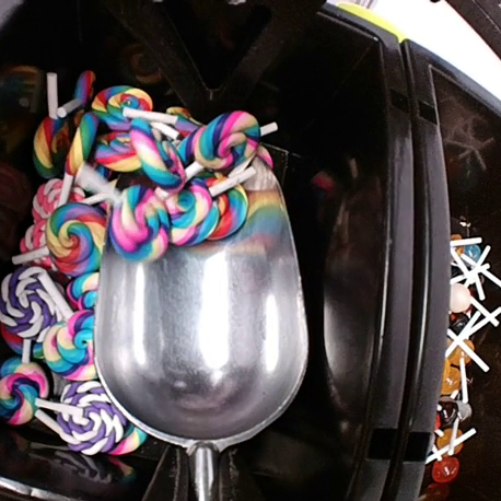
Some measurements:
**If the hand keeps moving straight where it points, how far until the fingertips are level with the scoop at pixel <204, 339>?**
0.8 in

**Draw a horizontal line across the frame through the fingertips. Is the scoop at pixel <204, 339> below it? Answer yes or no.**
No

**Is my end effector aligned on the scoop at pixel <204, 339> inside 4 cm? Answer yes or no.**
Yes

